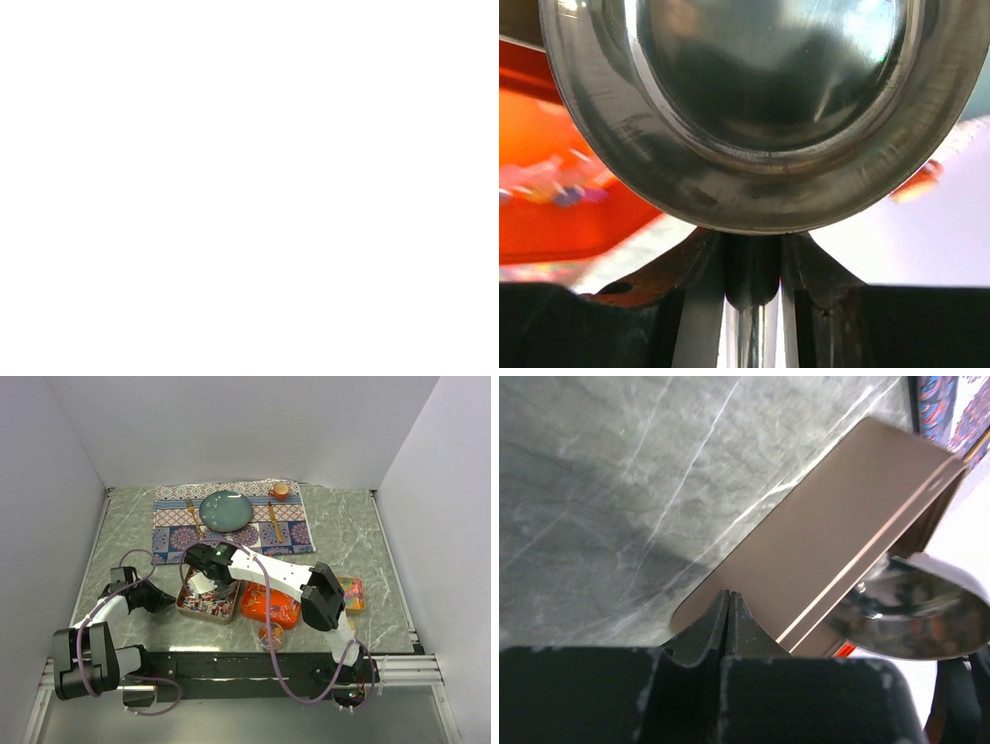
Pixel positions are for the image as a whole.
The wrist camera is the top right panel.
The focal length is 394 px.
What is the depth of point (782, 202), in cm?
11.4
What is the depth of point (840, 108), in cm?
12.4
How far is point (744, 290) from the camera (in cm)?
12.0
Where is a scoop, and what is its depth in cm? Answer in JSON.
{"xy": [770, 60], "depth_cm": 12.6}
